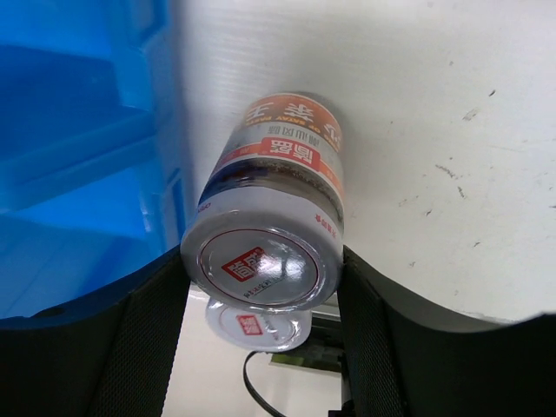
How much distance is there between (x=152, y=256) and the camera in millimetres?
232

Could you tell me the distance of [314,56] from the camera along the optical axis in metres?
0.186

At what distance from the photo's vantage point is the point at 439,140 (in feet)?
0.686

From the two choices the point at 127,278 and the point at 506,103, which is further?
the point at 506,103

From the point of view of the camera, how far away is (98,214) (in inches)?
11.21

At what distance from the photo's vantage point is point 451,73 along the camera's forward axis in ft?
0.601

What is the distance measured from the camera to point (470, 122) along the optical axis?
0.199 m

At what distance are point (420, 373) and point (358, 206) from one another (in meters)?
0.195

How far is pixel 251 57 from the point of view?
0.191 meters

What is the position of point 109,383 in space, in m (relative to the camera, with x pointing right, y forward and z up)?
(-0.038, 0.075, -0.038)

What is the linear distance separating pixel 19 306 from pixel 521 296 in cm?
40.0

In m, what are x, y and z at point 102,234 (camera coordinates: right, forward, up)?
(-0.155, 0.297, -0.019)

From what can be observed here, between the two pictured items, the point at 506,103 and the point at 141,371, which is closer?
the point at 141,371

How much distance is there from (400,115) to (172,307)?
165 millimetres

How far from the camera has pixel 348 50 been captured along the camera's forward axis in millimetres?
182

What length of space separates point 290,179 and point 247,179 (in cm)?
1.7

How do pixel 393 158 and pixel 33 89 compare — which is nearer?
pixel 33 89

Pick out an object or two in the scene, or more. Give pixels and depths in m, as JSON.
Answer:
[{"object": "red-marked shaker", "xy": [261, 261], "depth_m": 0.125}]
